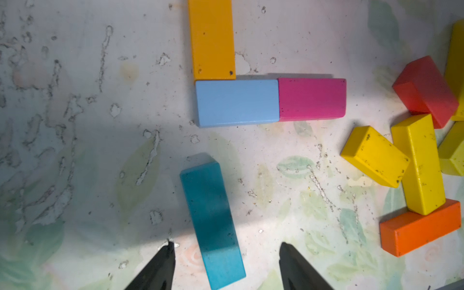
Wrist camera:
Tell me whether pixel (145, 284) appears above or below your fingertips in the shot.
below
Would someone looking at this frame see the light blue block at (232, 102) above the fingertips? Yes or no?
yes
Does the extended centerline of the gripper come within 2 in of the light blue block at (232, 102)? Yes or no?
no
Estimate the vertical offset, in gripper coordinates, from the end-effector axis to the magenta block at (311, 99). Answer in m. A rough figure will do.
0.07 m up
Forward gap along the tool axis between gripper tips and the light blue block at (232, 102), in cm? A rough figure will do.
5 cm
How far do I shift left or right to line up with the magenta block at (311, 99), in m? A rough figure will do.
0.06 m to the right
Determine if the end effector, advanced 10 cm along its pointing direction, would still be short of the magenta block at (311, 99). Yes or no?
no
